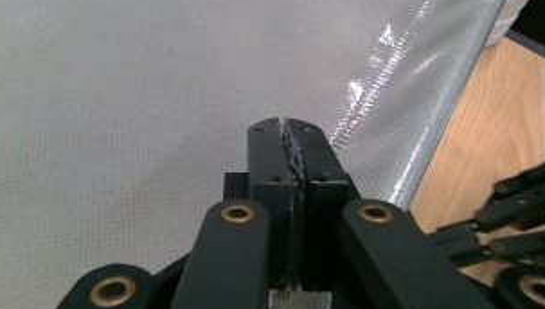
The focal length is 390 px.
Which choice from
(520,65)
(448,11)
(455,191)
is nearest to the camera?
(448,11)

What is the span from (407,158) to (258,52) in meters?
0.063

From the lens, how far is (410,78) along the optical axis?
136 mm

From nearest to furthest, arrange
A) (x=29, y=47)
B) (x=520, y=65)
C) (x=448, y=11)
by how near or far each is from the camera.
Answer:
(x=29, y=47) < (x=448, y=11) < (x=520, y=65)

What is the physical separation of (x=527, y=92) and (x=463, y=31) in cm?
35.7

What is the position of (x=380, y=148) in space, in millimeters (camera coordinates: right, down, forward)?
(28, -2, 106)

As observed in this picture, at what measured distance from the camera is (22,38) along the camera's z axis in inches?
4.69

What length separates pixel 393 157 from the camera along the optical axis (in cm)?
10.3

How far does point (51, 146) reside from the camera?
106mm

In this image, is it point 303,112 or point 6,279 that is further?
point 303,112

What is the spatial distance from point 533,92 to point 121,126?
1.533 feet

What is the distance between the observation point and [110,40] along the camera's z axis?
0.412 ft

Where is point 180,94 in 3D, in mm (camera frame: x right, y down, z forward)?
(-29, -19, 122)

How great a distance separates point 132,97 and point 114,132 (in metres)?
0.013

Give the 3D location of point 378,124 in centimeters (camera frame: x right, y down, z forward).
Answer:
(3.1, -0.9, 11.7)

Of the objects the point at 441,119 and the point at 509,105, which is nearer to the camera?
the point at 441,119

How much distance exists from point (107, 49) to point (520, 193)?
26.0 cm

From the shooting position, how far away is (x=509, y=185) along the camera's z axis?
26.5 cm

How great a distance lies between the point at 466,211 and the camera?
35.0cm

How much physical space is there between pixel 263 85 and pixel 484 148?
33.1cm

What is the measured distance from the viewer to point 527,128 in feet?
1.358

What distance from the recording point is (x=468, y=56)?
0.141 metres

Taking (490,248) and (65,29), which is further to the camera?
(490,248)
